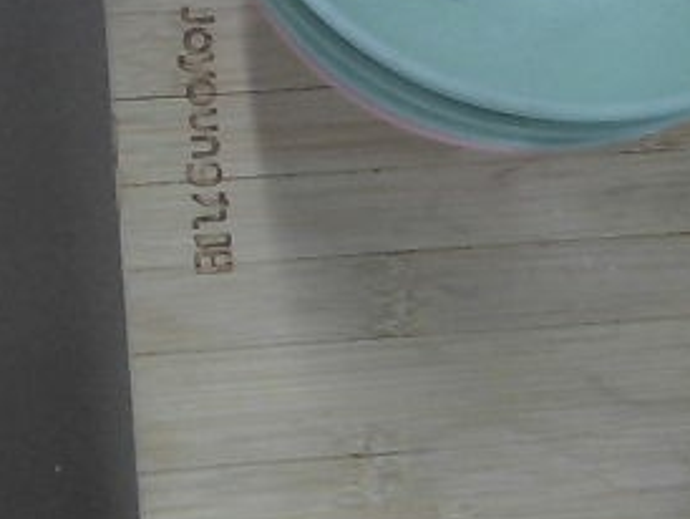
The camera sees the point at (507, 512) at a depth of 31.7 cm.
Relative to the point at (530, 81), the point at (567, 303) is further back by 8.6 cm.
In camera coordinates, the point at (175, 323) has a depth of 30.8 cm.
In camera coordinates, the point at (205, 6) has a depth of 30.2 cm.
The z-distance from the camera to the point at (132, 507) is 32.7 cm.
